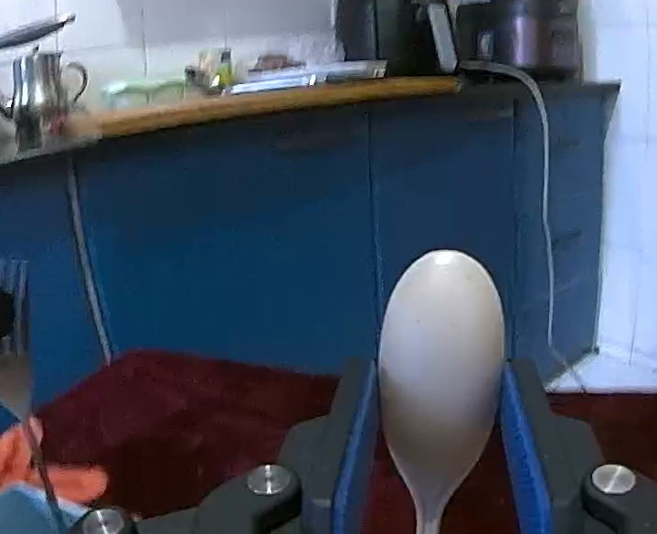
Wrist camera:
Q: ok so the grey spoon at (441, 347) and point (142, 98), which one is further away from the camera in this shot
A: point (142, 98)
Q: Find the distance between point (399, 335) and the camera. Report lengths in mm.
A: ~123 mm
Q: Determine the distance from the metal fork at (8, 366) to the grey spoon at (441, 347). Report lengths in mm.
A: ~152 mm
Q: If you measured straight from the dark red cloth at (214, 402) to point (470, 179) with a ruler, what would you get? Report lengths in mm.
A: ~753 mm
Q: The metal fork at (8, 366) is how far from the camera? Report lengths in mm.
A: ~175 mm
Q: which one closer to camera, the dark red cloth at (214, 402) or point (401, 261)?
A: the dark red cloth at (214, 402)
Q: Roughly how far is point (5, 57) from point (540, 172) in the actual scene? Report lengths in mm.
A: ~1157 mm
